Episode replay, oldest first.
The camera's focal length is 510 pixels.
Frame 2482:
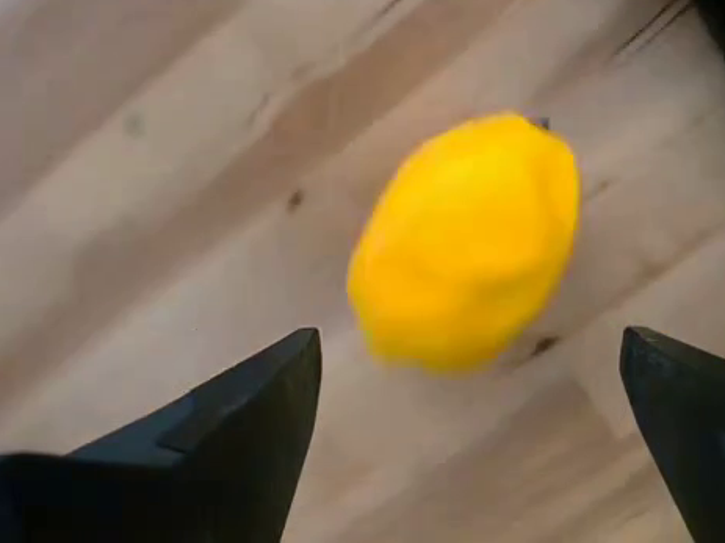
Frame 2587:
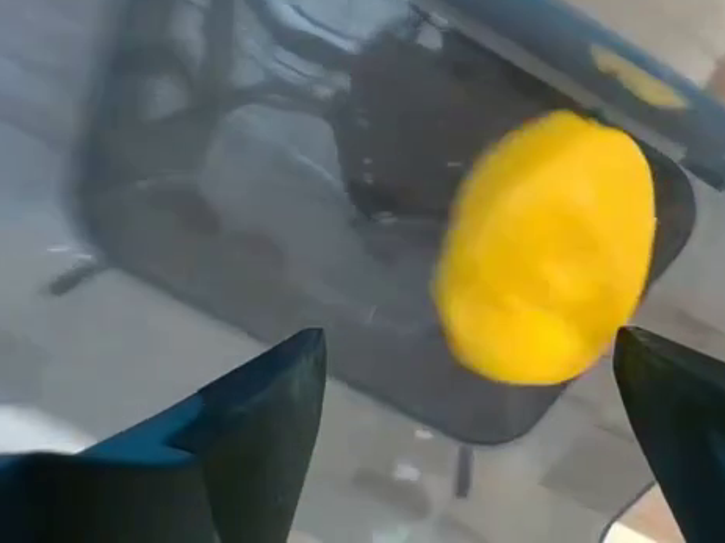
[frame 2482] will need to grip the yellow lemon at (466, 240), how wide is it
4.8 cm.
